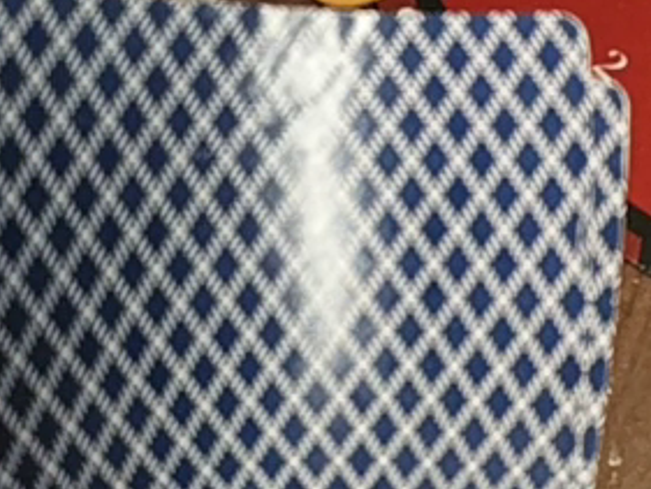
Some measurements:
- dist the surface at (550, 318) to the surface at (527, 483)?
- 0.6 in.
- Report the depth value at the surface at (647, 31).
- 11.2 in.
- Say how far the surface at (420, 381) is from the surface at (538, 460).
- 0.5 in.
